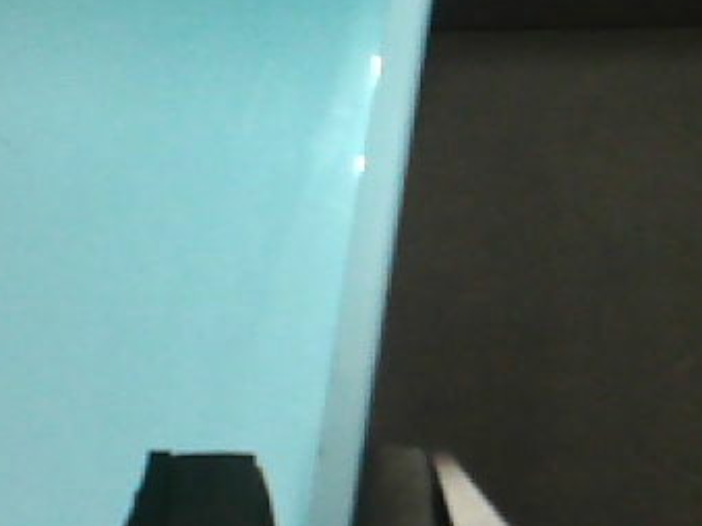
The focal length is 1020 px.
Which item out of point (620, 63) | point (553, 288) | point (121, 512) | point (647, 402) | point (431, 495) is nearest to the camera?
point (431, 495)

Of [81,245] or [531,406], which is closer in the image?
[81,245]

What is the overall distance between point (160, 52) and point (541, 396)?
43.1cm

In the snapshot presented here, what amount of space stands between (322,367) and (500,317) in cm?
47.2

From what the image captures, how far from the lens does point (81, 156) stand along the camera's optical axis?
8.58 inches

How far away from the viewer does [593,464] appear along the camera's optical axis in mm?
568

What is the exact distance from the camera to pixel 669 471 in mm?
559

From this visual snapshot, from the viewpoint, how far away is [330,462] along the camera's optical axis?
111 mm

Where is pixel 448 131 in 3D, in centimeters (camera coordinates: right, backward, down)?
(7.6, -81.3, -10.4)

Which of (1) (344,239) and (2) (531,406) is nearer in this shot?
(1) (344,239)

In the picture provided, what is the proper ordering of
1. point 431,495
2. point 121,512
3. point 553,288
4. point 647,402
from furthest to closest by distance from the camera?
1. point 553,288
2. point 647,402
3. point 121,512
4. point 431,495

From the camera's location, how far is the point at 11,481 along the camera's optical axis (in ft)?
0.65

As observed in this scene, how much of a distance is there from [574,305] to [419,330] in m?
0.10

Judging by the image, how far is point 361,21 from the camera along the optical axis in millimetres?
226

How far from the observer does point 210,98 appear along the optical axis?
0.22 metres

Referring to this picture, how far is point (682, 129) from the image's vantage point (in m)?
0.77

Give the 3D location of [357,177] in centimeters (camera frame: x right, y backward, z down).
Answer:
(0.1, -21.2, -1.8)

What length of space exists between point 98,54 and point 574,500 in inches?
16.15

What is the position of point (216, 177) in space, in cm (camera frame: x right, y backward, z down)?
(-2.9, -21.5, -1.8)

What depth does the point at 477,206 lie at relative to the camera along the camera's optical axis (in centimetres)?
74.3

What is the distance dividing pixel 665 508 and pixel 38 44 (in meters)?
0.43

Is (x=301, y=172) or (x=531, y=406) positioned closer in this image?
(x=301, y=172)

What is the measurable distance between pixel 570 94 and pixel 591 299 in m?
0.23
